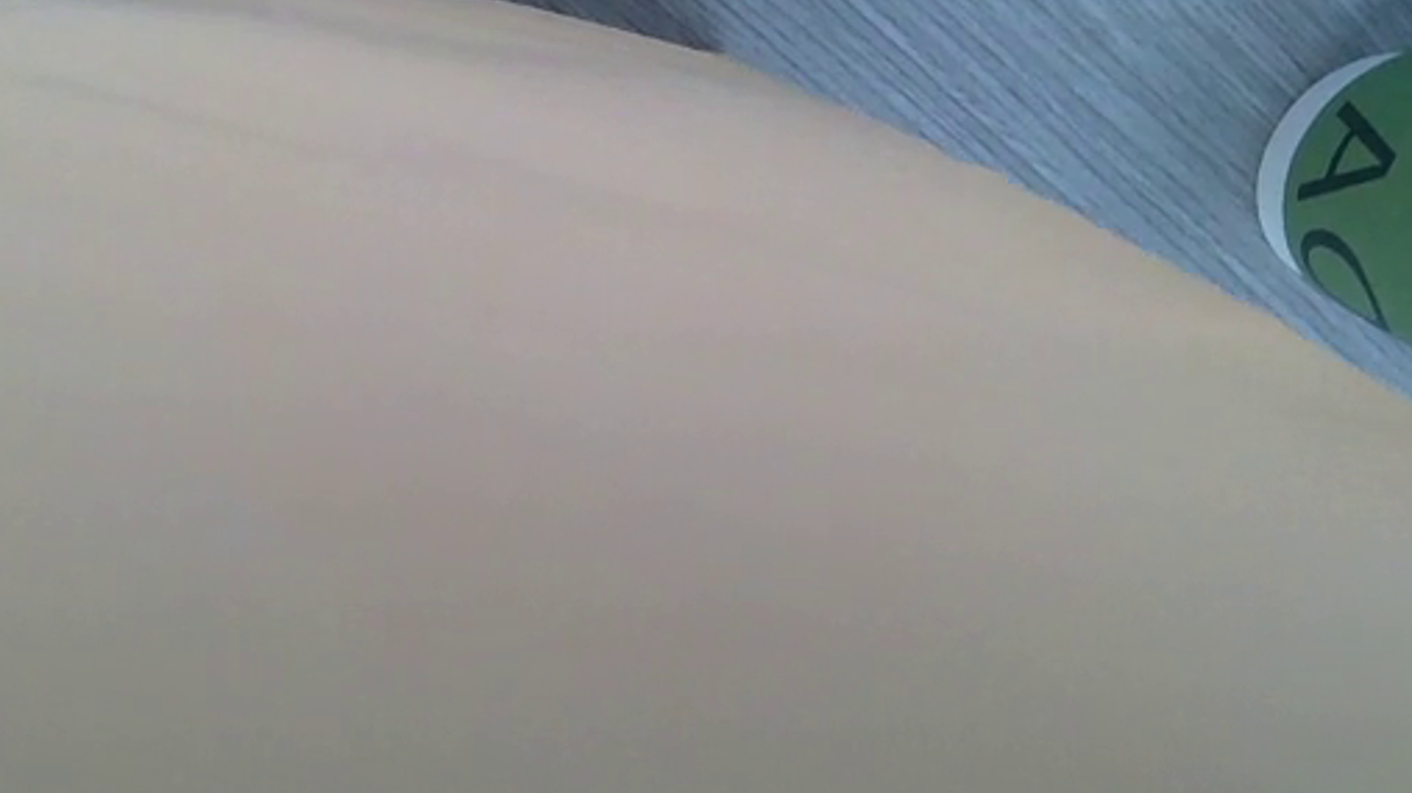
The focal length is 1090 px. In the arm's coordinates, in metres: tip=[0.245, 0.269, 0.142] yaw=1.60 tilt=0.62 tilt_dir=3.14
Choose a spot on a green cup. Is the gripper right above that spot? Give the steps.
Green cup: pixel (1377, 196)
Spot straight below the gripper: (543, 236)
Gap right in the picture ≈ 0.176 m
Gap up in the picture ≈ 0.019 m
Picture right, in the arm's axes = (cos(yaw), sin(yaw)) = (cos(1.60), sin(1.60)) = (-0.029, 1.000)
Picture up, in the arm's axes = (-sin(yaw), cos(yaw)) = (-1.000, -0.029)
Move = gap right × picture right + gap up × picture up = 0.176 × (-0.029, 1.000) + 0.019 × (-1.000, -0.029) = (-0.024, 0.175) m
Target = tip + move = (0.245, 0.269) + (-0.024, 0.175) = (0.221, 0.444) m
Distance to move = √((-0.024)² + 0.175²) = 0.177 m
Lined up (within 0.02 m)? 0.177 ≥ 0.02, so no
